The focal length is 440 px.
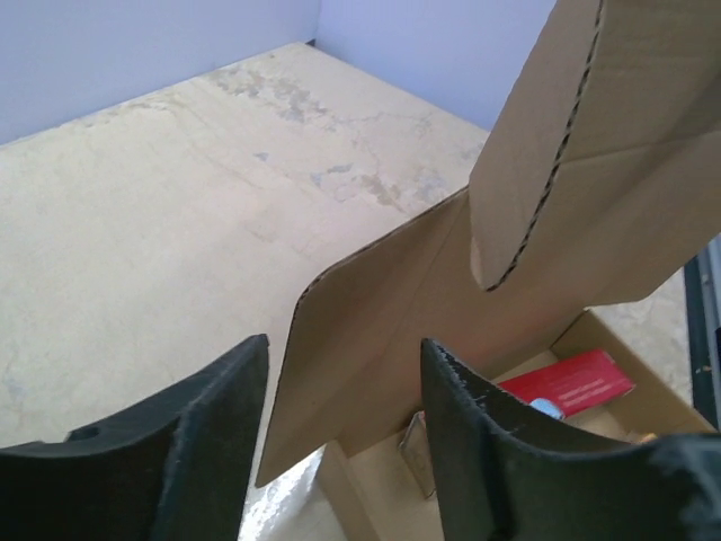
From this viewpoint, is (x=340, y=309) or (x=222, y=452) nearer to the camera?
(x=222, y=452)

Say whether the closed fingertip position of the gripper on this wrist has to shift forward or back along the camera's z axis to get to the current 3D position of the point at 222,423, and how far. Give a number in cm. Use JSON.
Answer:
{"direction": "back", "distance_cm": 5.0}

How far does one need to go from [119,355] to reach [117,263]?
0.300ft

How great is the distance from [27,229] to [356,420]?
32.8 cm

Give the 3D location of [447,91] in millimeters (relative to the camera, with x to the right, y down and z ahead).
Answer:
(139, -316, 757)

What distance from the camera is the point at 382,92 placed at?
2.337ft

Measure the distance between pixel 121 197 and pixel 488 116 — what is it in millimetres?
585

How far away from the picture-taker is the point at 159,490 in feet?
0.23

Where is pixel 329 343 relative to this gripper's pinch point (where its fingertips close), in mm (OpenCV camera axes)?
(-4, -2, -6)

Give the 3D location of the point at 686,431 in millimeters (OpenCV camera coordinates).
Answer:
(245, 121, 333)

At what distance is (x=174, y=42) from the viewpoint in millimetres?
548

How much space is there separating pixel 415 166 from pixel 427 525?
0.43m

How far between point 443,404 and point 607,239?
171 mm

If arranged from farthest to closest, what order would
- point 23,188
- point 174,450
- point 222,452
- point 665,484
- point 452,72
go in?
point 452,72
point 23,188
point 222,452
point 174,450
point 665,484

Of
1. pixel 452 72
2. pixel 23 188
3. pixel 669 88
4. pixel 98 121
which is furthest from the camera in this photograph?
pixel 452 72

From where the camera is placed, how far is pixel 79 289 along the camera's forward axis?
339 millimetres

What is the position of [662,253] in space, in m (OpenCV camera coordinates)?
(0.193, -0.014, 0.284)

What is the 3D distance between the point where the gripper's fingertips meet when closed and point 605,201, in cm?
12.7

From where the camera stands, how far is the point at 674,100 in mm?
135

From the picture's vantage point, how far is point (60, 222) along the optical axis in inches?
14.88

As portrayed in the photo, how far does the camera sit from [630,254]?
26.9 centimetres

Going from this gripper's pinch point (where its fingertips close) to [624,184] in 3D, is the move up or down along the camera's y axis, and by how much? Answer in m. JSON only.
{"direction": "up", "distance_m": 0.061}

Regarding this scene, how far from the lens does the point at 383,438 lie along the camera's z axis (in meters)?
0.32

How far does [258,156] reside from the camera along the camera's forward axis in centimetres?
51.5

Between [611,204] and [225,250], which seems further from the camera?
[225,250]

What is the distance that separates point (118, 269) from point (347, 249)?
0.672 ft

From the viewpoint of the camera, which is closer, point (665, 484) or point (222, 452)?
point (665, 484)
